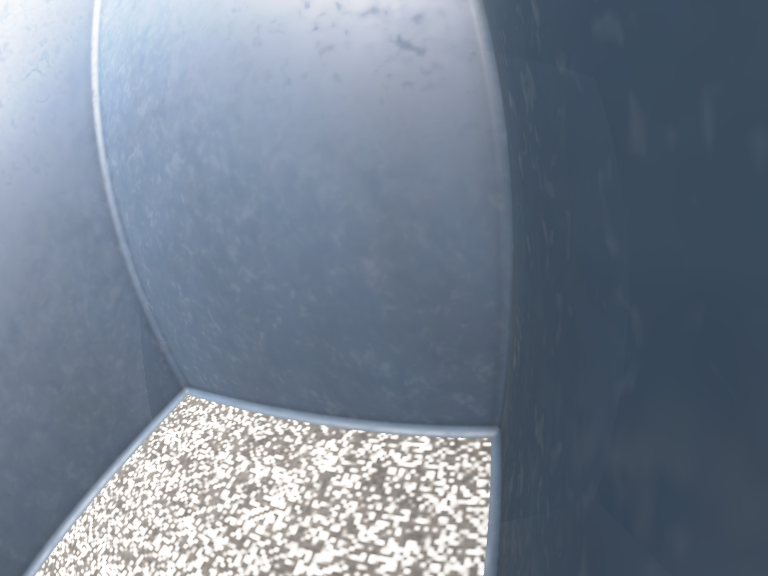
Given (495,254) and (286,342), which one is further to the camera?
(286,342)

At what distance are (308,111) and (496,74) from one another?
0.267 meters

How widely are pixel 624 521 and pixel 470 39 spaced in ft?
1.548

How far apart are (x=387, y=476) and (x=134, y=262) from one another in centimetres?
80.4

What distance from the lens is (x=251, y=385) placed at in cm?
69.8

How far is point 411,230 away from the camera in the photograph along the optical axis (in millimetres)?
440

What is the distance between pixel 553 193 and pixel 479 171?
218mm

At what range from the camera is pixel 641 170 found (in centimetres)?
7.1

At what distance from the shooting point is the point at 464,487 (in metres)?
0.463

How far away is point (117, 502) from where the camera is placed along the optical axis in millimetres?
411

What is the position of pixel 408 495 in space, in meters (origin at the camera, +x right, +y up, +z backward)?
(0.044, -0.369, -0.468)

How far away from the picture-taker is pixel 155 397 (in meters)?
0.693

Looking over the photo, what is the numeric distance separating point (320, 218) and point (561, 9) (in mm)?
420

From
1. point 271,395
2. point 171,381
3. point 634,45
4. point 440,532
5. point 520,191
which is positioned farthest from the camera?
point 171,381

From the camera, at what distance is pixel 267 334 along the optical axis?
1.977ft

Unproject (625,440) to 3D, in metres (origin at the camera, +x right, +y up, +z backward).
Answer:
(0.089, -0.056, -0.081)

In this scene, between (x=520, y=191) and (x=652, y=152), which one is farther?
(x=520, y=191)

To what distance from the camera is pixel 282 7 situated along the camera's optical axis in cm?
32.5

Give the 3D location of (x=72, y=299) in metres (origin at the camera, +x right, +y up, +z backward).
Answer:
(-0.735, -0.027, -0.472)

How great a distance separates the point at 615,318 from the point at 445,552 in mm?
471

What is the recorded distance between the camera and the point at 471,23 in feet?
0.959

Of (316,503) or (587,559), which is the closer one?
(587,559)

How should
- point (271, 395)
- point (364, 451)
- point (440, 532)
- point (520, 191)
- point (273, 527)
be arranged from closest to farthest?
1. point (520, 191)
2. point (440, 532)
3. point (273, 527)
4. point (364, 451)
5. point (271, 395)
